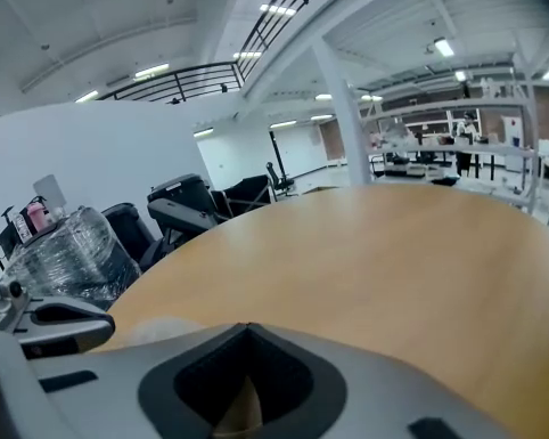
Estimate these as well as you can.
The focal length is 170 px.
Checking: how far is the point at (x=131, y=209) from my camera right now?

4.1 feet

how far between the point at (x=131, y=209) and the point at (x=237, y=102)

11.8 feet

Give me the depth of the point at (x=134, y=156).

5.3 feet

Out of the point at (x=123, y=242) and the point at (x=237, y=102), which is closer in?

the point at (x=123, y=242)

